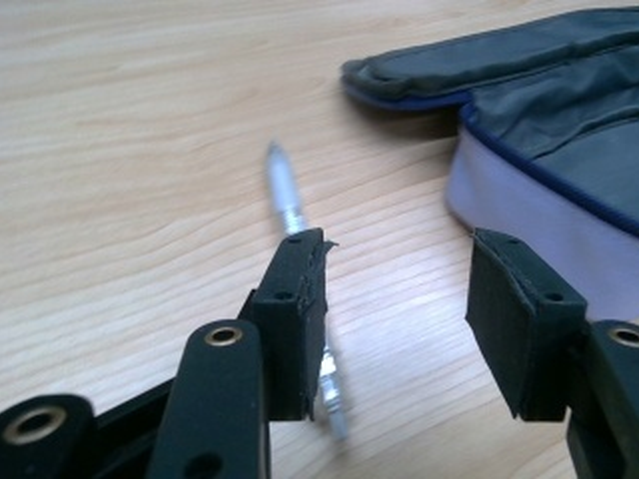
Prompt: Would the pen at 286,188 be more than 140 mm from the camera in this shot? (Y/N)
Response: Y

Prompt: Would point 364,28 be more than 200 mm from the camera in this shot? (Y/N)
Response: Y

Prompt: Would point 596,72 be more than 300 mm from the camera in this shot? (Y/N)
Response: N

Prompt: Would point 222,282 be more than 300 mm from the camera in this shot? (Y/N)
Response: N

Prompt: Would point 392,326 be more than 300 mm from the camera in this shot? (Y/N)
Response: N

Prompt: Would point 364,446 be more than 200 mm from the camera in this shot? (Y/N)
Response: N

